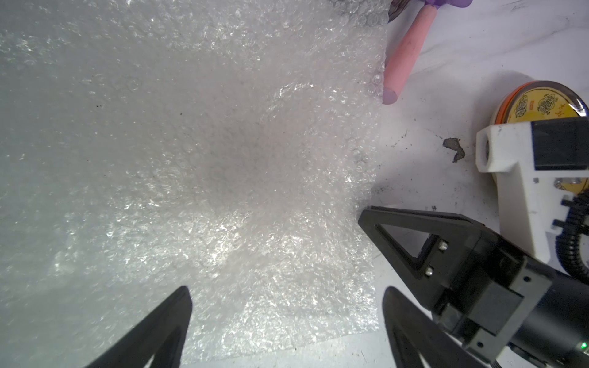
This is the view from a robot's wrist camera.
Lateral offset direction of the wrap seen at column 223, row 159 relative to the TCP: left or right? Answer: left
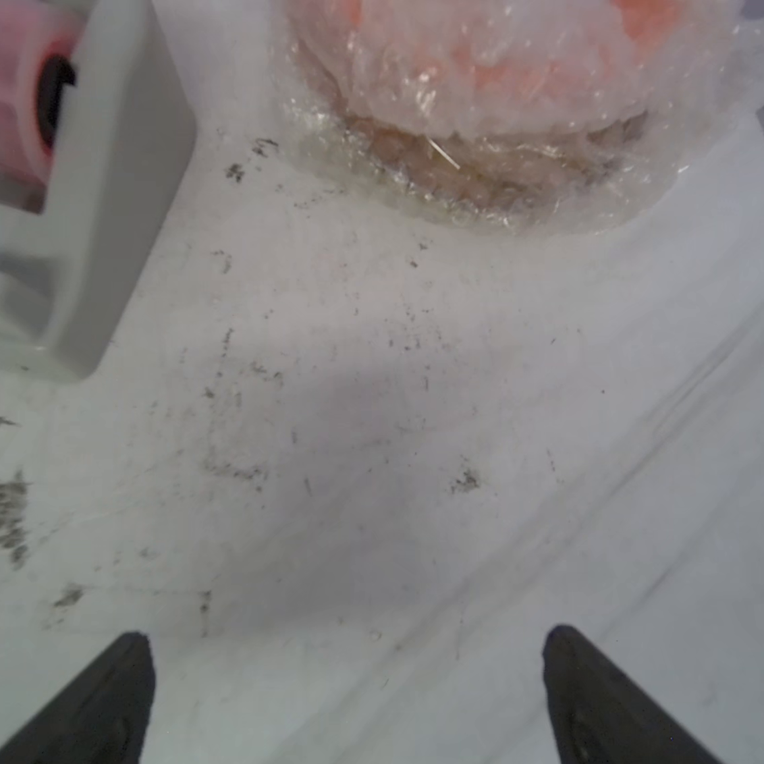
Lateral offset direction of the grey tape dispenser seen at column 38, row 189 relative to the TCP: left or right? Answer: left
